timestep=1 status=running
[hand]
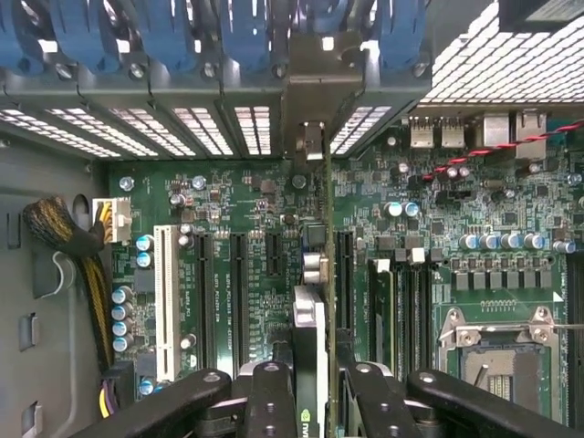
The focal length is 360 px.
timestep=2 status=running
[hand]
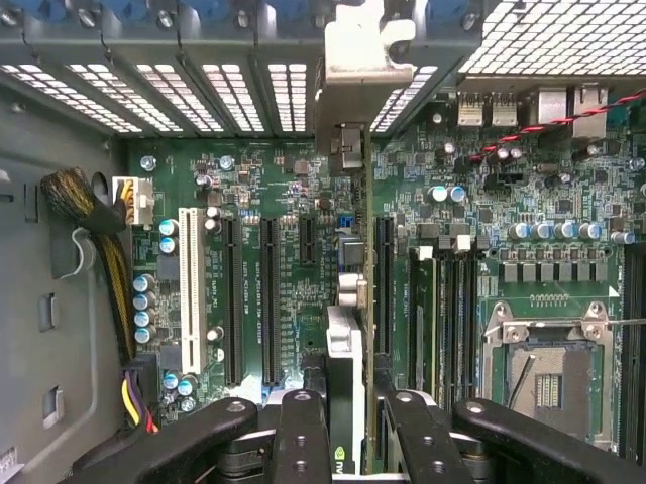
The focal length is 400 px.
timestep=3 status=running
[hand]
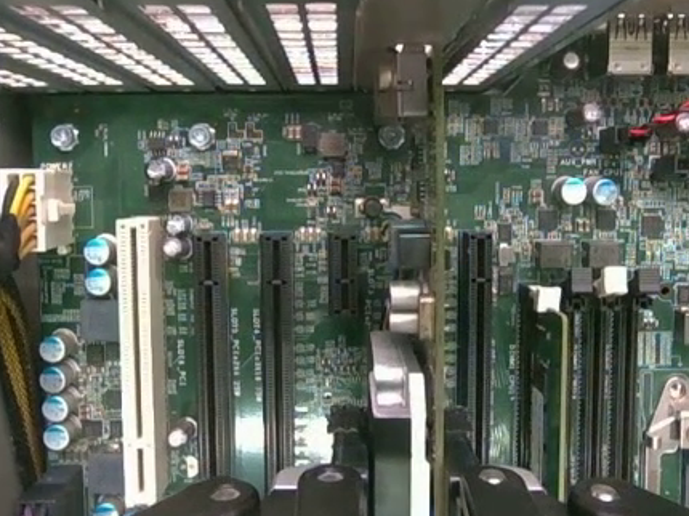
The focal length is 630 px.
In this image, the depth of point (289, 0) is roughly 97 mm.
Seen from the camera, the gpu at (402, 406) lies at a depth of 132 mm.
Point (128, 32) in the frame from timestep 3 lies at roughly 117 mm from the camera.
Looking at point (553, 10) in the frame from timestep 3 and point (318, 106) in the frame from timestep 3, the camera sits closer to point (553, 10) in the frame from timestep 3.
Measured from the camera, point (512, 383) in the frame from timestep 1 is 218 mm away.
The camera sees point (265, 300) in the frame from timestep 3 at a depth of 198 mm.
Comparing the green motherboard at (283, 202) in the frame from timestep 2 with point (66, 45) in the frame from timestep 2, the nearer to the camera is point (66, 45) in the frame from timestep 2.
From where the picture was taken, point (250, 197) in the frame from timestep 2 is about 216 mm away.
